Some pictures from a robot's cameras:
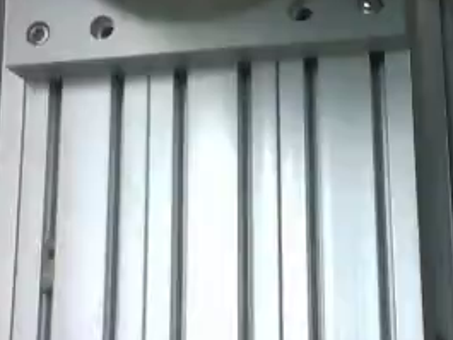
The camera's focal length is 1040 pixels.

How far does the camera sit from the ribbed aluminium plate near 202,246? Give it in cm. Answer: 45.3 centimeters.
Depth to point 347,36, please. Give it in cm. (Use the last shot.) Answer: 43.7 centimeters.
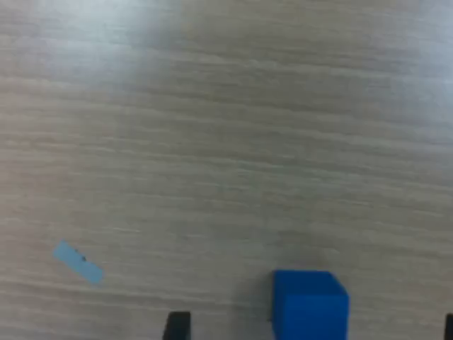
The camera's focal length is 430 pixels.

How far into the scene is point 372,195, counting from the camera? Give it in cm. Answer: 18.4 centimeters.
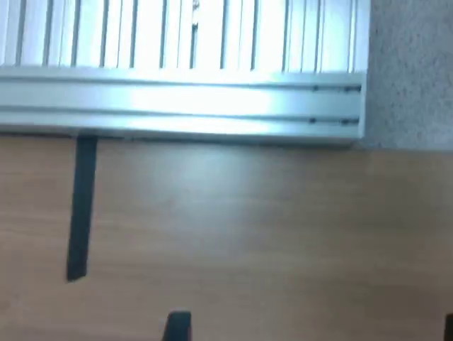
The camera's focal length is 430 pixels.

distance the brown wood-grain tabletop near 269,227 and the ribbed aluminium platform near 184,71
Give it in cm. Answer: 18.4 centimeters.
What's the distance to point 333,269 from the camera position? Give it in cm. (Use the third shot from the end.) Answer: 43.4 centimeters.
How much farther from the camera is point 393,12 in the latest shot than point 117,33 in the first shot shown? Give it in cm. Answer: 69.8 centimeters.
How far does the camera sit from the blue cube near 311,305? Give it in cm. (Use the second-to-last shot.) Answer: 16.3 centimeters.
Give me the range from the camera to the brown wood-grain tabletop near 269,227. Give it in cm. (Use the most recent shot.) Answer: 46.2 centimeters.
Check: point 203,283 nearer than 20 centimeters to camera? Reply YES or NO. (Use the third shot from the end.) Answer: NO.
